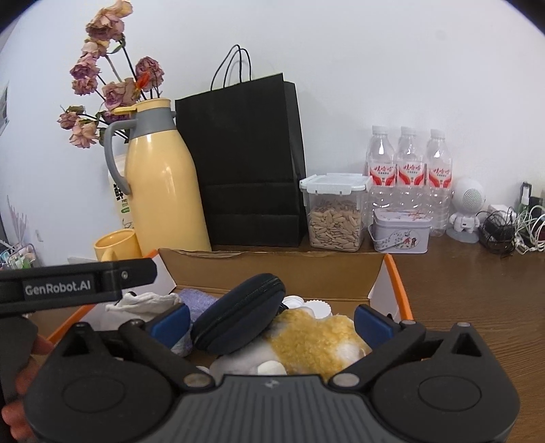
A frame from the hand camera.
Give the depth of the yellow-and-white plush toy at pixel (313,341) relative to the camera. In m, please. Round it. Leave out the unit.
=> 0.17
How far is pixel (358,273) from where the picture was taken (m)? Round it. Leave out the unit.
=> 0.29
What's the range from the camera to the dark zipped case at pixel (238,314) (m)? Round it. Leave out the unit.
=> 0.14
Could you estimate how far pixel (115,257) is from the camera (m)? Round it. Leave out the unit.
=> 0.39
